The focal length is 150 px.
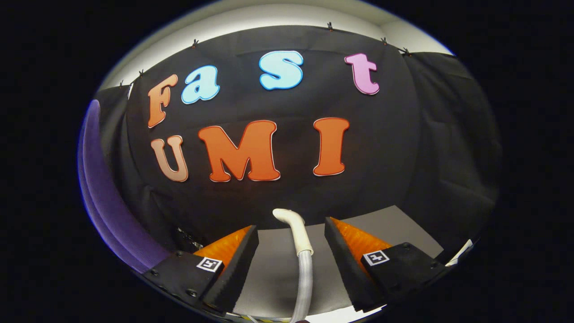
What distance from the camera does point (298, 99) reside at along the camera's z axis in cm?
58.1

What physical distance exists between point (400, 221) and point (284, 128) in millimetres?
625

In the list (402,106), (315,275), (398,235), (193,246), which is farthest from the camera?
(193,246)

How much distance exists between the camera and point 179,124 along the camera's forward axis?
57.3 cm

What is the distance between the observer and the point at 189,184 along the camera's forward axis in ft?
2.331

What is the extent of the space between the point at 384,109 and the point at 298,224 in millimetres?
758

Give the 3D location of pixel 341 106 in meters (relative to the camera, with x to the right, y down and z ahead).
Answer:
(0.233, -0.322, 0.604)

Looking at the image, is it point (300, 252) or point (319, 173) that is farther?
point (319, 173)

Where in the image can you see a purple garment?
(97,189)

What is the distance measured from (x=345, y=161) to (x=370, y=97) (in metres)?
0.412

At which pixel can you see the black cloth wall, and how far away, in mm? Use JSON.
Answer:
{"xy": [394, 148], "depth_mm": 692}

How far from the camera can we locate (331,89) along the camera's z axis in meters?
0.570

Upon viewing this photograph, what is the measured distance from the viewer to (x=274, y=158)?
0.674m

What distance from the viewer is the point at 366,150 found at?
0.689 m

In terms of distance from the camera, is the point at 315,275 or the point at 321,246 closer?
the point at 315,275

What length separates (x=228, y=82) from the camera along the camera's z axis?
0.525 m

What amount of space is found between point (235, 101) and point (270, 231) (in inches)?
24.03

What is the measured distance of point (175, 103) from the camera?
523 millimetres

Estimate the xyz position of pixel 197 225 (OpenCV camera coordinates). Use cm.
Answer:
(-68.8, 49.2, 84.5)
